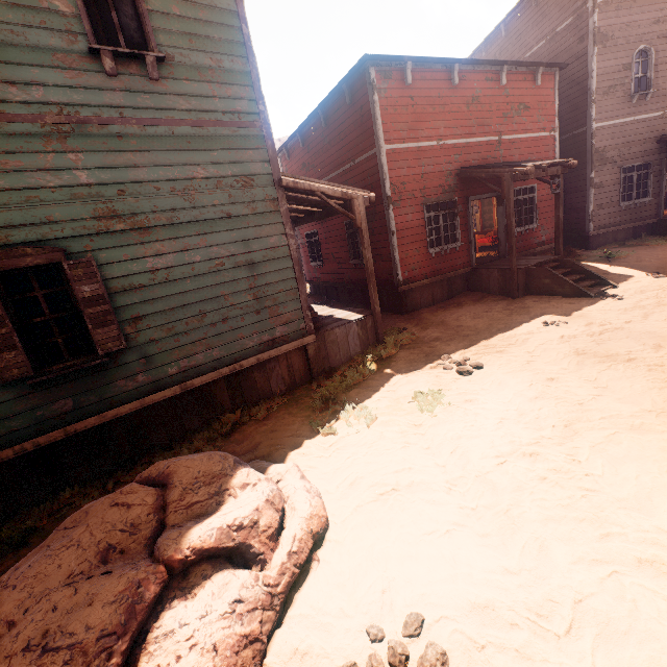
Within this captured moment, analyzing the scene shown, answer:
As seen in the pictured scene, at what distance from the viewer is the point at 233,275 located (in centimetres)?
599

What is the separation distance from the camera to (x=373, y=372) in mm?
6898

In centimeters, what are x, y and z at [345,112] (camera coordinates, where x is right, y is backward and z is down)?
(37, -1036, -688)

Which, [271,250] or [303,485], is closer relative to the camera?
[303,485]

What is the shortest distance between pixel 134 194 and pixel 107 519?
172 inches

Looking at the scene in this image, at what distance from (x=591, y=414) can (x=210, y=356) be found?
5848mm

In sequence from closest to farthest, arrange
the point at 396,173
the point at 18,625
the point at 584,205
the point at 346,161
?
the point at 18,625 → the point at 396,173 → the point at 346,161 → the point at 584,205

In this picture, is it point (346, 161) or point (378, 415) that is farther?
point (346, 161)

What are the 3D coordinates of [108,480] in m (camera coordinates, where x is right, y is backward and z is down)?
(-3.34, -4.96, 2.19)

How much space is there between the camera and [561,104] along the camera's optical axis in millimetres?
14016

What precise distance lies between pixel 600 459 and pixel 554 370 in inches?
86.3

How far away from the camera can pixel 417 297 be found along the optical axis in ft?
36.2

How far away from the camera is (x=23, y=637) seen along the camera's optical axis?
81.3 inches

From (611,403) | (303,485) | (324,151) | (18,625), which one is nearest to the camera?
(18,625)

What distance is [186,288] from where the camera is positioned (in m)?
5.55

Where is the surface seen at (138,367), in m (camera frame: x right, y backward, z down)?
(-3.09, -5.27, 0.54)

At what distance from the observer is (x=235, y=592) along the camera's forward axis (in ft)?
8.53

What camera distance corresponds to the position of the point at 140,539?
9.29 ft

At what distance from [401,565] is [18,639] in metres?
2.74

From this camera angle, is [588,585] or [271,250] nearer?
[588,585]

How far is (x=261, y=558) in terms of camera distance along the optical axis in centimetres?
291

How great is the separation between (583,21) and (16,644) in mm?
20335

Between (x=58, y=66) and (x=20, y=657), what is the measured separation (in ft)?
20.1
